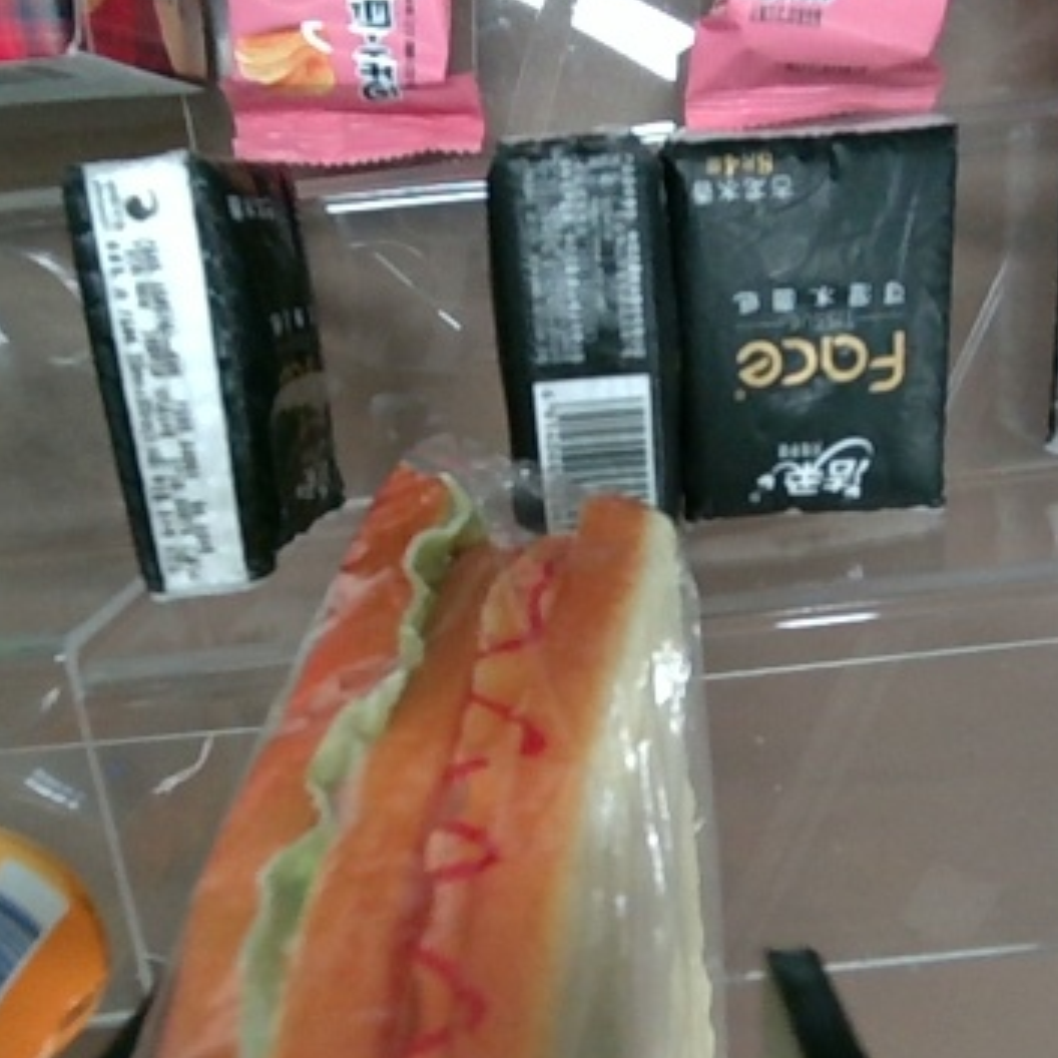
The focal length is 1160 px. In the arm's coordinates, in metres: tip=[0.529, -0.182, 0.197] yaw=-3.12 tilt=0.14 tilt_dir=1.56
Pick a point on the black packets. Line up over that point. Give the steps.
Black packets: pixel (810, 314)
Where the gripper would land: (552, 591)
Error right in the image ≈ 0.054 m
Error up in the image ≈ 0.083 m
Image right, in the arm's axes = (cos(yaw), sin(yaw)) = (cos(-3.12), sin(-3.12)) = (-1.000, -0.022)
Image up, in the arm's axes = (-sin(yaw), cos(yaw)) = (0.022, -1.000)
Move = error right * image right + error up * image up = 0.054 * (-1.000, -0.022) + 0.083 * (0.022, -1.000) = (-0.052, -0.084) m
New position = tip + move = (0.529, -0.182) + (-0.052, -0.084) = (0.477, -0.266) m
Length of the move = sqrt((-0.052)^2 + (-0.084)^2) = 0.099 m
Lined up to begin with (within 0.02 m)? 0.099 >= 0.02, so no
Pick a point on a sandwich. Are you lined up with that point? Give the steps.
Sandwich: pixel (434, 900)
Where the gripper would land: (552, 591)
Error right in the image ≈ -0.007 m
Error up in the image ≈ 0.023 m (measured parallel to the ground, though from here the point appears below the landing spot)
Image right, in the arm's axes = (cos(yaw), sin(yaw)) = (cos(-3.12), sin(-3.12)) = (-1.000, -0.022)
Image up, in the arm's axes = (-sin(yaw), cos(yaw)) = (0.022, -1.000)
Move = error right * image right + error up * image up = -0.007 * (-1.000, -0.022) + 0.023 * (0.022, -1.000) = (0.008, -0.023) m
New position = tip + move = (0.529, -0.182) + (0.008, -0.023) = (0.537, -0.205) m
Length of the move = sqrt(0.008^2 + (-0.023)^2) = 0.024 m
Lined up (within 0.02 m)? 0.024 >= 0.02, so no
